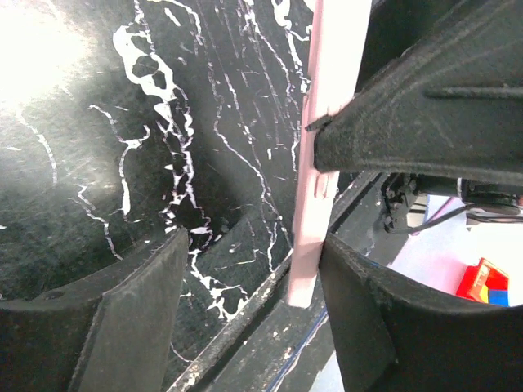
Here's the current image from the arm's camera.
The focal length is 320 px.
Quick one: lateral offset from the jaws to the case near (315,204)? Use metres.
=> Right 0.023 metres.
